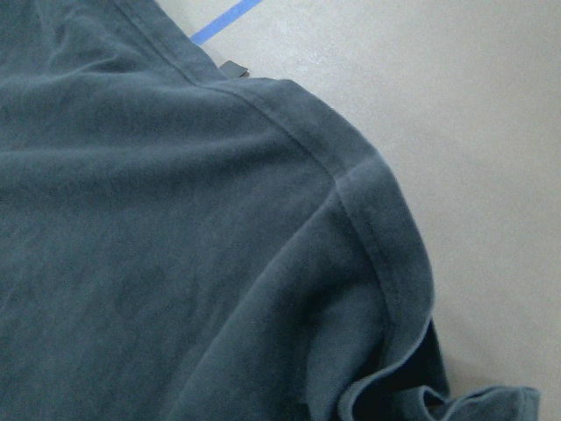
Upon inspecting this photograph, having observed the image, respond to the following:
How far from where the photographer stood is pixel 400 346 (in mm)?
152

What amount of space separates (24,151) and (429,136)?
0.232 meters

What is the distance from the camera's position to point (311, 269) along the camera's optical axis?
0.163 m

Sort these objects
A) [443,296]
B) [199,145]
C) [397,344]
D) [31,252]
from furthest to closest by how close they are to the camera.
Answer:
[31,252]
[199,145]
[443,296]
[397,344]

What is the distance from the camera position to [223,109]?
0.200 m

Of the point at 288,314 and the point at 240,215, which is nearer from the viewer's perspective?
the point at 288,314

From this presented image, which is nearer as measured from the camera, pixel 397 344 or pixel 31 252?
pixel 397 344

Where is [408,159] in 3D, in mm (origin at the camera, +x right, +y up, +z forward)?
(63, 25, 203)

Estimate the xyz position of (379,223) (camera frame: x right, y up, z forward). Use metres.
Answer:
(0.039, -0.006, 0.162)

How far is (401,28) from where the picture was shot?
0.228 metres

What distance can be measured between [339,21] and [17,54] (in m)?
0.226

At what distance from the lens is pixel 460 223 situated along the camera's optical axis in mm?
188

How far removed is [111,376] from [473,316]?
0.168m

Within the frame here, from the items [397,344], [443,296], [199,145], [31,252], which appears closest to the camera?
[397,344]

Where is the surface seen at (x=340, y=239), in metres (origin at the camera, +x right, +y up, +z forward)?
(0.024, -0.012, 0.164)

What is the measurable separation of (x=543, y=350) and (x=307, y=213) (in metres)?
0.112

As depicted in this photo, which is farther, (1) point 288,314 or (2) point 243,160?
(2) point 243,160

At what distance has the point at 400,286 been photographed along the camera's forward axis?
6.23 inches

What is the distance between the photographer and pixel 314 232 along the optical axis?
0.167 m

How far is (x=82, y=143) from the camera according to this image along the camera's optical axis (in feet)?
0.749

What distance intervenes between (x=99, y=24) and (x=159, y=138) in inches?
4.12

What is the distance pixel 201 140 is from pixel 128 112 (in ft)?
0.164

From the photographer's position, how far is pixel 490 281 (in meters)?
0.177
